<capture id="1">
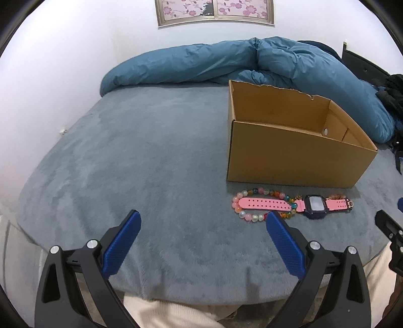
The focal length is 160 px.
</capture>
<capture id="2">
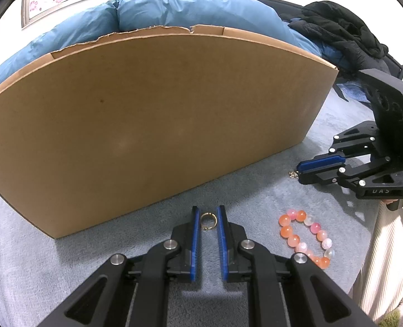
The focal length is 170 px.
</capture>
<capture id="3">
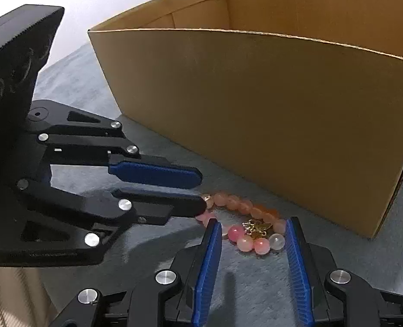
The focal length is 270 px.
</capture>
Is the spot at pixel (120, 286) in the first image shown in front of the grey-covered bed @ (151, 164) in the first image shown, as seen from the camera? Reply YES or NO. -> YES
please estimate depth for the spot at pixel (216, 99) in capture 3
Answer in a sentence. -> The distance from the camera to the spot at pixel (216, 99) in capture 3 comes out to 14.4 centimeters.
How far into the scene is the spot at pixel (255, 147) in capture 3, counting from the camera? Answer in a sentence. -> Relative to the camera, the spot at pixel (255, 147) in capture 3 sits at a depth of 14.9 centimeters.
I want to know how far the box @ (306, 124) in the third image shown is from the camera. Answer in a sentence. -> The box @ (306, 124) in the third image shown sits 10.7 centimeters from the camera.
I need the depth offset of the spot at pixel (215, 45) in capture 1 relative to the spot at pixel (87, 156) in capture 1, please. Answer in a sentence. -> Along the optical axis, the spot at pixel (215, 45) in capture 1 is offset behind the spot at pixel (87, 156) in capture 1 by 20.4 centimeters.
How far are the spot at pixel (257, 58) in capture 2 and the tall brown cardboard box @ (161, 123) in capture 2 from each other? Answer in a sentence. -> The tall brown cardboard box @ (161, 123) in capture 2 lies at a distance from the spot at pixel (257, 58) in capture 2 of about 5.7 centimeters.
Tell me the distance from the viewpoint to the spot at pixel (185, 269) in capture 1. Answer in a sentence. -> The distance from the camera to the spot at pixel (185, 269) in capture 1 is 16.7 centimeters.
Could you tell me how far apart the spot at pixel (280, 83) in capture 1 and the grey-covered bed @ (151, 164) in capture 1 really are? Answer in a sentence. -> In the real scene, the spot at pixel (280, 83) in capture 1 and the grey-covered bed @ (151, 164) in capture 1 are separated by 62.8 centimeters, point to point.
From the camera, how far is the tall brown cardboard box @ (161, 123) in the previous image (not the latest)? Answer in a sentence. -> The tall brown cardboard box @ (161, 123) in the previous image (not the latest) has a depth from the camera of 7.5 centimeters.
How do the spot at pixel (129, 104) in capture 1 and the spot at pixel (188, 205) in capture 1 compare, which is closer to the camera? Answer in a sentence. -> When the spot at pixel (129, 104) in capture 1 and the spot at pixel (188, 205) in capture 1 are compared by distance to the camera, the closer is the spot at pixel (188, 205) in capture 1.
